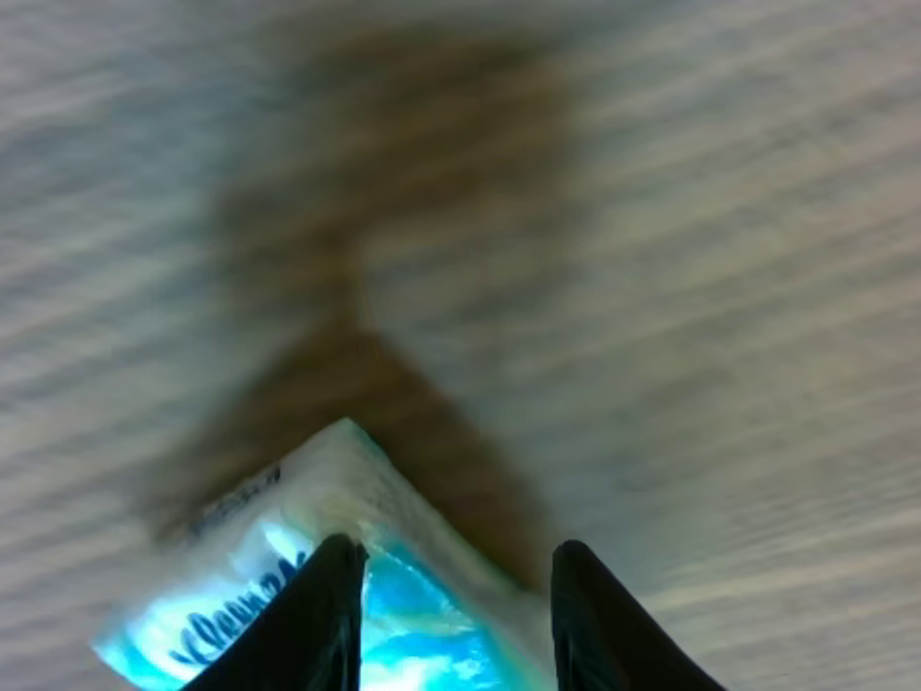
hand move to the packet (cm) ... left: 0, down: 2 and forward: 1
